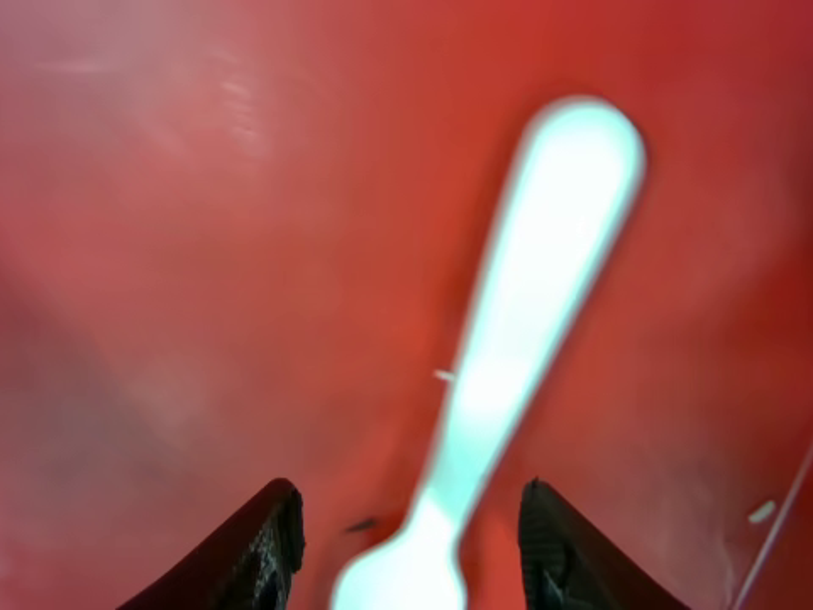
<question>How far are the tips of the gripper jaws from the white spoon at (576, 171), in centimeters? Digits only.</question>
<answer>7.3</answer>
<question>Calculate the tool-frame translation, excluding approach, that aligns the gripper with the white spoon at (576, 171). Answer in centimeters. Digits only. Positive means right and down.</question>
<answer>(3.5, -4.9)</answer>
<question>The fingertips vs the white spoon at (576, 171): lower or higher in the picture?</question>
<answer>lower</answer>
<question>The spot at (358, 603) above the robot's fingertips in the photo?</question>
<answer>no</answer>
